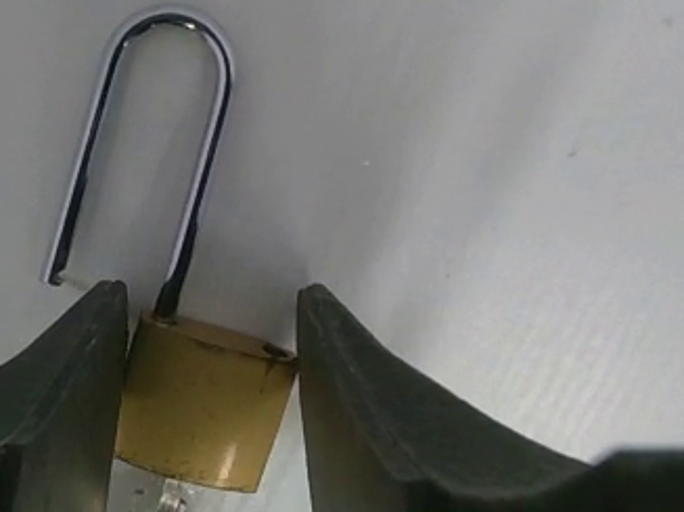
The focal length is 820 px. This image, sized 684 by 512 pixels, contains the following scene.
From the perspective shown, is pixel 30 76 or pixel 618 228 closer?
pixel 30 76

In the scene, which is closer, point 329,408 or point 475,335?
point 329,408

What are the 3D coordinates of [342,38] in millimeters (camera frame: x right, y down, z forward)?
(0, -38, 140)

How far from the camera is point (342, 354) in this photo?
0.358 feet

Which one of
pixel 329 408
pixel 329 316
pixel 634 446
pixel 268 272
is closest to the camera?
pixel 329 408

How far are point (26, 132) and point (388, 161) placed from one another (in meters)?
0.064

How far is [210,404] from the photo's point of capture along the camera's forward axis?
0.141 metres

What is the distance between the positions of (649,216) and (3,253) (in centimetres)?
11.9

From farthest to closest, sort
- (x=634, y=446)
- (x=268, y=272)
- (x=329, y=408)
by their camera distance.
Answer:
(x=634, y=446) → (x=268, y=272) → (x=329, y=408)

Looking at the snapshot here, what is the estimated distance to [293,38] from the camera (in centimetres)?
13.9

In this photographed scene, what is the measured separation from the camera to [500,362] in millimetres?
162

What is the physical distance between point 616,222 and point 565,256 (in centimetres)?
1.1

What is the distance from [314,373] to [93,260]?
5.0 centimetres

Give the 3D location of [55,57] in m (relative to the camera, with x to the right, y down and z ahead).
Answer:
(-0.049, -0.034, 0.132)

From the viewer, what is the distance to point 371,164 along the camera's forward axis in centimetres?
14.7

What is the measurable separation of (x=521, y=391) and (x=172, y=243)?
7.3 cm

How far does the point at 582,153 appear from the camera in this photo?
15.4 centimetres

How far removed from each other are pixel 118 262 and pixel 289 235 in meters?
0.031

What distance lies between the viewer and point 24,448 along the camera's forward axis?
73mm

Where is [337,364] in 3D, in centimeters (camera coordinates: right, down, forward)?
(-0.1, 1.4, 10.6)

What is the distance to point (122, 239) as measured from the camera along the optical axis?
0.468 ft

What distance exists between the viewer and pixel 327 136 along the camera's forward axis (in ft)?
0.474
